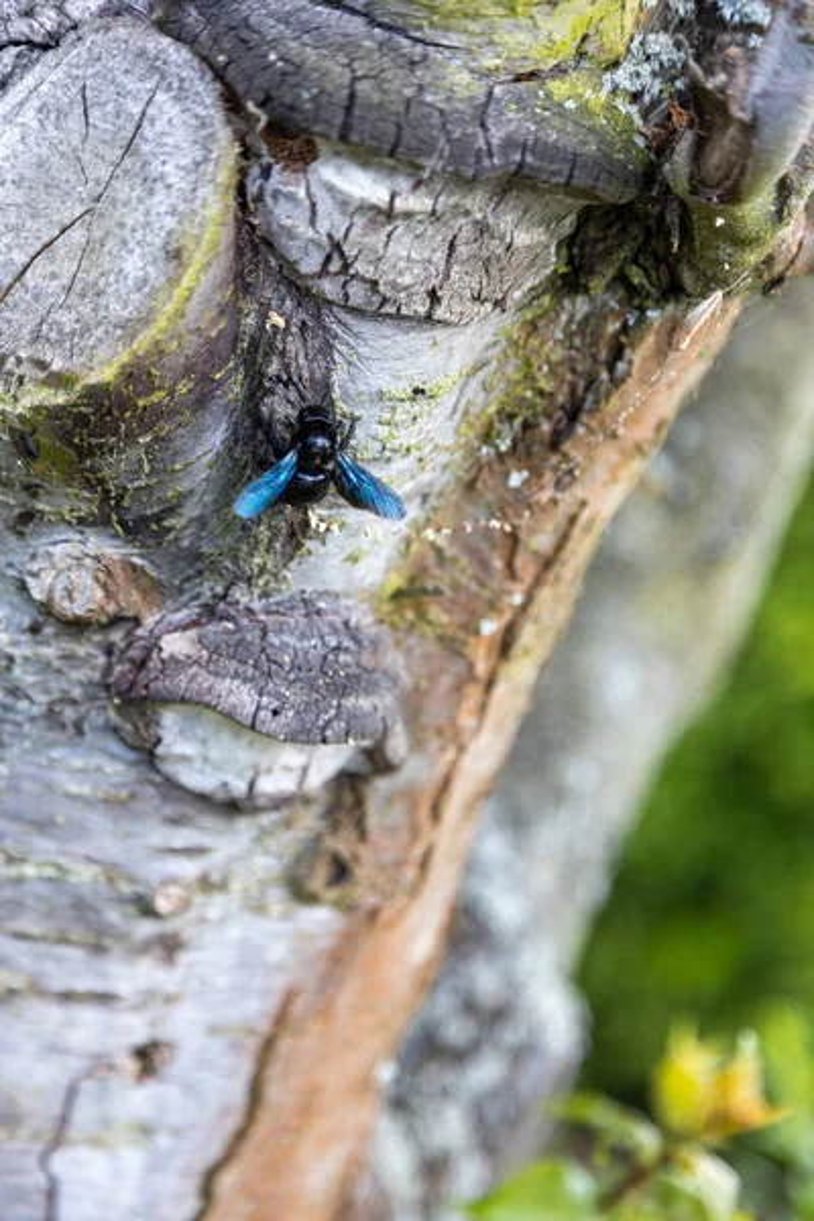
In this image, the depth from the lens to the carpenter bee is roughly 339 millimetres.
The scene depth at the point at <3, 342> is 314 millimetres.
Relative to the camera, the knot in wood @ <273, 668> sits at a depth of 359 millimetres.
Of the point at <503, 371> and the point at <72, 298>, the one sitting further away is the point at <503, 371>.
